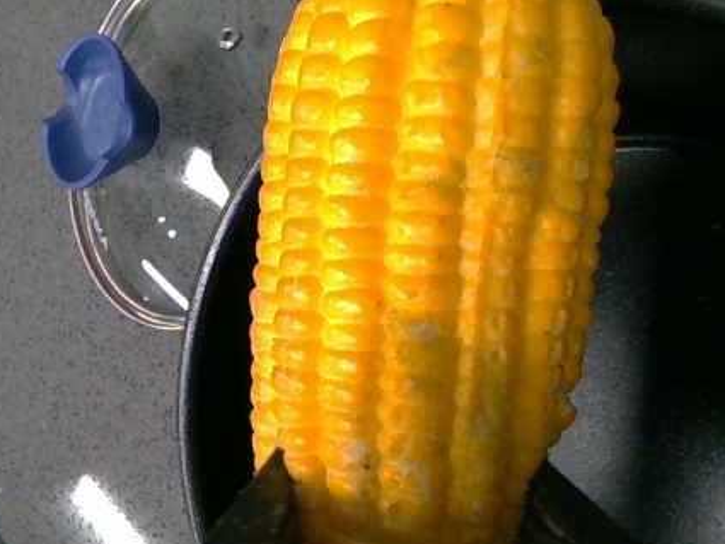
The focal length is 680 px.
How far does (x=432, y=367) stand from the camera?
0.083 meters

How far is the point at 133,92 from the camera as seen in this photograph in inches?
9.75

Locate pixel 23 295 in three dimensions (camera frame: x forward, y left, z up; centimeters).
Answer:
(38.8, 19.9, -1.4)

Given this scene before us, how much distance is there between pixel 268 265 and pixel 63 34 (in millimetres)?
343

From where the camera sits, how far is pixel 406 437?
0.083m

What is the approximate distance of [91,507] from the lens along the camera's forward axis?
0.338m

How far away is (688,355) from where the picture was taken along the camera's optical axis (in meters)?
0.181

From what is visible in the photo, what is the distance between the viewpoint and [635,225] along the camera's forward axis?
19.0cm

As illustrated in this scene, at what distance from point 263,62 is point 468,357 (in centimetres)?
22.3

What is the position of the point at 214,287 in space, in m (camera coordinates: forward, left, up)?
(0.172, 0.038, -0.004)

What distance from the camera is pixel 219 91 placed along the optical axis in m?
0.292

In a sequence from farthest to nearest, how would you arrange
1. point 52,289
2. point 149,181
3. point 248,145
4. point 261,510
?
point 52,289 → point 149,181 → point 248,145 → point 261,510

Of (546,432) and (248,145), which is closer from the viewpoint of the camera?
(546,432)

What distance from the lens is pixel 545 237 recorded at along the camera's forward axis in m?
0.086

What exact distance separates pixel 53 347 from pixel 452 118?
339 millimetres

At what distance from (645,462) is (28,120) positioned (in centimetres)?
37.3

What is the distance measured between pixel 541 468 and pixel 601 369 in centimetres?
11.3

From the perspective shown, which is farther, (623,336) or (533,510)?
(623,336)

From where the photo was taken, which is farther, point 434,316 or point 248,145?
point 248,145

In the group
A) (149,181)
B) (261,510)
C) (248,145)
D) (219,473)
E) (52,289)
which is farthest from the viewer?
(52,289)

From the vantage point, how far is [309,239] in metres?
0.091

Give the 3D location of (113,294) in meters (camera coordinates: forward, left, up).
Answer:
(0.320, 0.119, -0.011)

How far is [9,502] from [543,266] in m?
0.409
